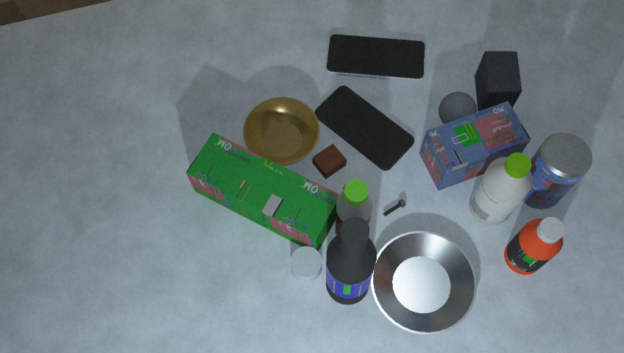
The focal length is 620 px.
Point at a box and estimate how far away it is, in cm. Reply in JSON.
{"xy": [472, 144], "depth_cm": 85.8}
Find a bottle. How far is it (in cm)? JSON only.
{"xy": [353, 203], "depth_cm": 75.3}
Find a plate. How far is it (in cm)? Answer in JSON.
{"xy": [424, 282], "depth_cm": 85.4}
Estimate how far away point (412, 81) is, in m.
0.986
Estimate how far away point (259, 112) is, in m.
0.943
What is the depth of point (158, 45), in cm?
102.5
